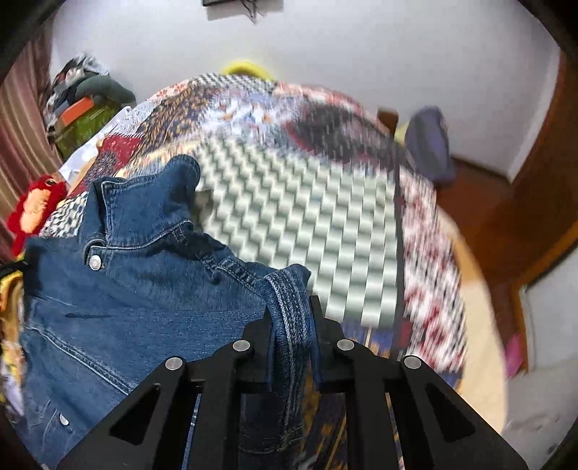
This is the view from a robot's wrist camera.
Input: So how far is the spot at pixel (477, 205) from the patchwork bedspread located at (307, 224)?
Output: Close to 144 centimeters.
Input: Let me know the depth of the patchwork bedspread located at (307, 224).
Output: Its depth is about 23 centimeters.
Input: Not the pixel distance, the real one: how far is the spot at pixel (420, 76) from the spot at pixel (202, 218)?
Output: Best guess: 140 centimeters.
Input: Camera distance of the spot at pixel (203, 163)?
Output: I'd say 25 centimeters.
